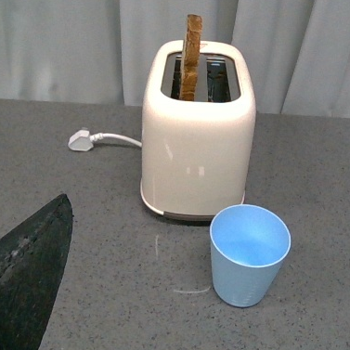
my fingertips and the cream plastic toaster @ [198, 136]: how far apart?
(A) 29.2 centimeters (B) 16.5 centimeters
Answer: A
